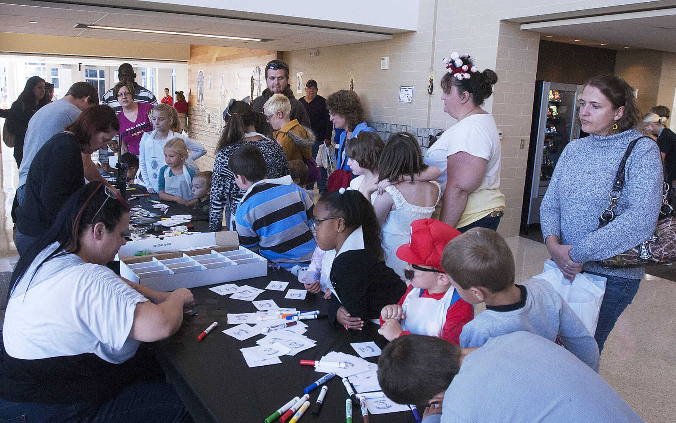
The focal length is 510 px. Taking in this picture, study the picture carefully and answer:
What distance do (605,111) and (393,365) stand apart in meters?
1.41

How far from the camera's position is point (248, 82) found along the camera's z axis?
11.0m

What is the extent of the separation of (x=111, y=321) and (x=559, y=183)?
189 centimetres

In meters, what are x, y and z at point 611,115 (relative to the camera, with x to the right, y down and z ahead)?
(1.10, -0.39, 2.04)

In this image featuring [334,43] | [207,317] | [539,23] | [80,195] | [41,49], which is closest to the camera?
[80,195]

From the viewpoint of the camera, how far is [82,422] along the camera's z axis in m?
1.75

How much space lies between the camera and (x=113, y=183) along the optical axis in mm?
4555

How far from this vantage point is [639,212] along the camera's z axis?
197 cm

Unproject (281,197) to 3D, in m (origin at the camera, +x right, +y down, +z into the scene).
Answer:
(-0.33, -0.08, 3.02)

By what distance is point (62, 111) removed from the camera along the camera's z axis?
374 cm

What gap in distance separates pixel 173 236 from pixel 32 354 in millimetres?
1295

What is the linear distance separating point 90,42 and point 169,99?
2.31m

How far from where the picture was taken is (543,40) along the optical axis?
7.58 m

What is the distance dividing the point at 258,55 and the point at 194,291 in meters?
8.86

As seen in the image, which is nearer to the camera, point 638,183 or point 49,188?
point 638,183

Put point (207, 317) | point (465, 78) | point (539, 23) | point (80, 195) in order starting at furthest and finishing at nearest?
point (539, 23)
point (465, 78)
point (207, 317)
point (80, 195)

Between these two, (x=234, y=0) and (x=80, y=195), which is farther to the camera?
(x=234, y=0)

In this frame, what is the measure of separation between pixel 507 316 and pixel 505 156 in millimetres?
5142

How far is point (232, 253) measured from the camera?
2852 millimetres

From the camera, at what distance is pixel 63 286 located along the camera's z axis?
5.40 ft

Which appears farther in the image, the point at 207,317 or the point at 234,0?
the point at 234,0

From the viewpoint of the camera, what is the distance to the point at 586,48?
8.23 meters

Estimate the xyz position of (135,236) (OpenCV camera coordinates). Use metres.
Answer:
(-1.33, 0.16, 3.34)
